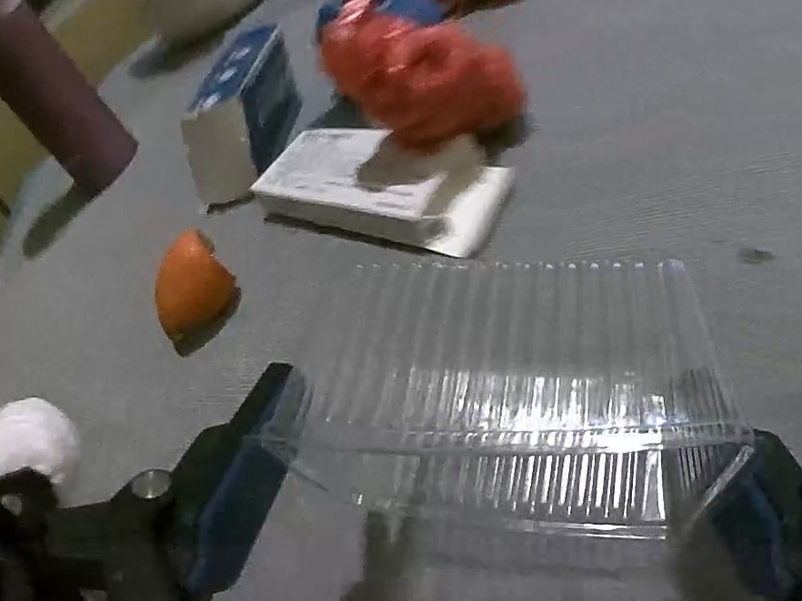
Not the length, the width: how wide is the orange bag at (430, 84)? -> approx. 49 mm
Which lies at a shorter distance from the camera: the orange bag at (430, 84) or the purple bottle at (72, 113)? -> the orange bag
